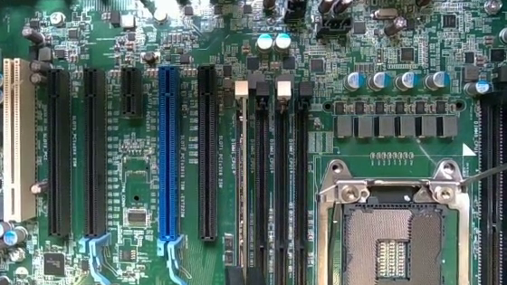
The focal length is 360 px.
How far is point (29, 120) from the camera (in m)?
0.192
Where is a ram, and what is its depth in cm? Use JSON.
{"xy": [243, 168], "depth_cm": 18.6}
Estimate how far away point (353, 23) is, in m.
0.185
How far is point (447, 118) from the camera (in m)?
0.177
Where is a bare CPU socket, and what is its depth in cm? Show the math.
Location: (393, 251)
Edge pixels: (319, 253), (469, 253)
Apparent size = 469 - 319 = 150 px
True size ~ 7.6 cm
Distance = focal length * true size / apparent size = 360 * 7.6 / 150 = 18.2 cm
